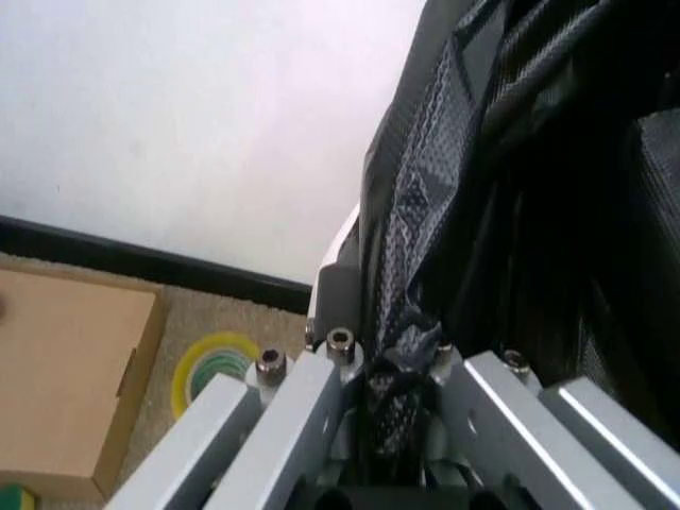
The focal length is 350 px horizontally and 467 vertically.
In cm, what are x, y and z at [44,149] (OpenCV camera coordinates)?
(-36.7, -10.1, 42.5)

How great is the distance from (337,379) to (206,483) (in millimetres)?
32

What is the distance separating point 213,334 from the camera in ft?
1.723

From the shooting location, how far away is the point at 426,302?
89mm

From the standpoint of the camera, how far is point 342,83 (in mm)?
369

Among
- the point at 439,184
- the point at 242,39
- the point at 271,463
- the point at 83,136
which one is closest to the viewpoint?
the point at 271,463

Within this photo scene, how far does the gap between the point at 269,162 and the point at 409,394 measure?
1.215ft

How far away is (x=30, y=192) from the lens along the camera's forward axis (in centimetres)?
46.3

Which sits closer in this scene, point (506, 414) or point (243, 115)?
point (506, 414)

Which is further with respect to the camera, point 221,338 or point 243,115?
point 221,338

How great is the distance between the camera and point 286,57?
35.8 cm

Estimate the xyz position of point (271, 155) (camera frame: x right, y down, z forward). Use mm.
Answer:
(-81, -93, 420)

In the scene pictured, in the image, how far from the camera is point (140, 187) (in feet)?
1.481

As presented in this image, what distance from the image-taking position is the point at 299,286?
1.785 ft

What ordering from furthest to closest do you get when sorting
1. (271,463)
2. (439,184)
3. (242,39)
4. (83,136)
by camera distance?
(83,136), (242,39), (439,184), (271,463)

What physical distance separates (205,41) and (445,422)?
0.367 meters

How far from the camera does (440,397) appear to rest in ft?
0.288

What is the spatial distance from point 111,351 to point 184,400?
0.097 m

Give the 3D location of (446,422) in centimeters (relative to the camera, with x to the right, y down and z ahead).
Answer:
(2.8, 3.2, 8.8)

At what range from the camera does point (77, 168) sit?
439 millimetres

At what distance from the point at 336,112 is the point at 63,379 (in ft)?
1.237

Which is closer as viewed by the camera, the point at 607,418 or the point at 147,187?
the point at 607,418
